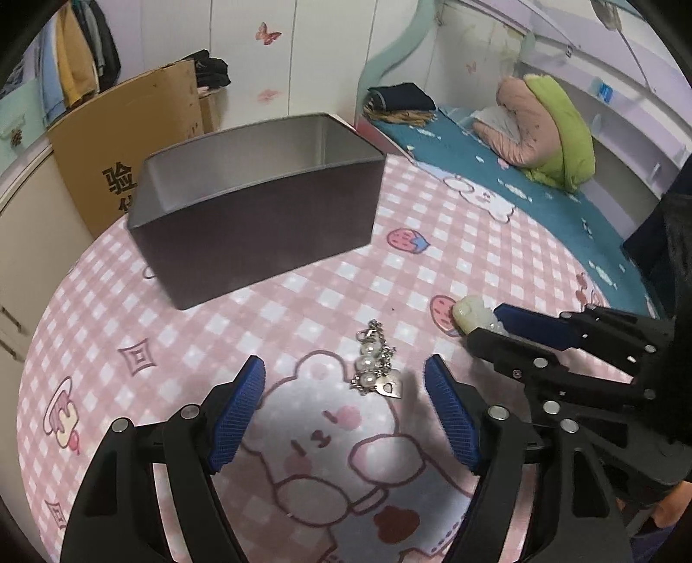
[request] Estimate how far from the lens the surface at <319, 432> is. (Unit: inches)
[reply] Approx. 4.5 in
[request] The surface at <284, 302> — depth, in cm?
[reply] Approx. 15.4 cm
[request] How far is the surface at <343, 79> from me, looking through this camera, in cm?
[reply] Approx. 110.7 cm
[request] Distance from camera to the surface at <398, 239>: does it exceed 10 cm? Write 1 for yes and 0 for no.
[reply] 1
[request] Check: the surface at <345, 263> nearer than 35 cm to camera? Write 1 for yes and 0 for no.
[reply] 1
